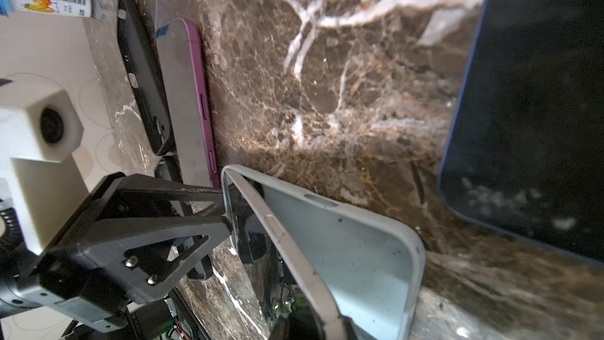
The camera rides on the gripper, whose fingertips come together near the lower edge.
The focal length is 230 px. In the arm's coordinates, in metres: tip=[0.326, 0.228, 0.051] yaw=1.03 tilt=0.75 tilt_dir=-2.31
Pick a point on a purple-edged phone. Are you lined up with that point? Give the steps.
Purple-edged phone: pixel (178, 38)
Spot straight below the gripper: (356, 286)
Error right in the picture: about -0.160 m
Error up in the picture: about 0.129 m
Picture right, in the arm's axes = (cos(yaw), sin(yaw)) = (cos(1.03), sin(1.03)) = (0.515, 0.857)
Picture up, in the arm's axes = (-sin(yaw), cos(yaw)) = (-0.857, 0.515)
Move = error right * picture right + error up * picture up = -0.160 * (0.515, 0.857) + 0.129 * (-0.857, 0.515) = (-0.193, -0.071) m
New position = tip + move = (0.326, 0.228) + (-0.193, -0.071) = (0.133, 0.157) m
Distance to move = sqrt((-0.193)^2 + (-0.071)^2) = 0.206 m
Lined up (within 0.02 m)? 0.206 >= 0.02, so no
